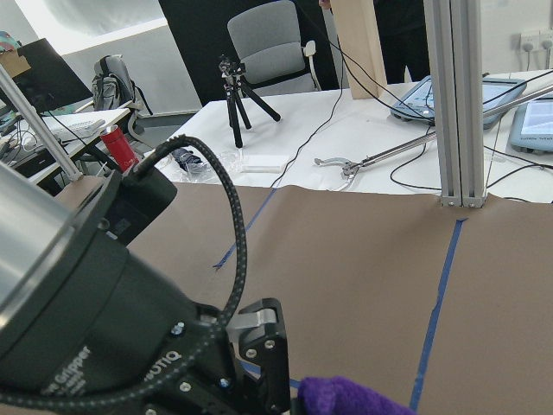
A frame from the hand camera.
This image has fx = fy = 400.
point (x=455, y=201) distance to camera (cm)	67.9
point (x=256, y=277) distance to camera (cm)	72.2
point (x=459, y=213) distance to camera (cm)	68.0
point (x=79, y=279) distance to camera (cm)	15.2
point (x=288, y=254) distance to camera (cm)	74.0
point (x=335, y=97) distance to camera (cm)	143.1
